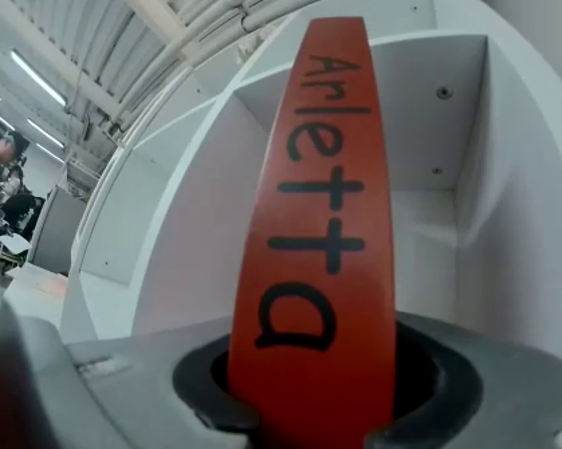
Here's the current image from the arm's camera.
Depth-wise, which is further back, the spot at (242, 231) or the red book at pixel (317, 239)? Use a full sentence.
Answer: Between the red book at pixel (317, 239) and the spot at (242, 231), the one that lies farther from the camera is the spot at (242, 231).
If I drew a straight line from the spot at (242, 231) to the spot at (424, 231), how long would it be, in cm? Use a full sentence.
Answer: The distance from the spot at (242, 231) to the spot at (424, 231) is 26.2 centimeters.
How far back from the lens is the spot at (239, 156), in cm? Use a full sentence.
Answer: From where the picture was taken, the spot at (239, 156) is about 23.6 centimeters away.
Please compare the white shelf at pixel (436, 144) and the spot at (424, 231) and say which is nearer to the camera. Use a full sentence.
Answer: The nearer to the camera, of the white shelf at pixel (436, 144) and the spot at (424, 231), is the white shelf at pixel (436, 144).
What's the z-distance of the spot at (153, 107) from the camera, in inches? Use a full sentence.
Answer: The z-distance from the camera to the spot at (153, 107) is 19.8 inches.
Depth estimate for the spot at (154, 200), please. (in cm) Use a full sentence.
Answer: Seen from the camera, the spot at (154, 200) lies at a depth of 53.5 centimeters.
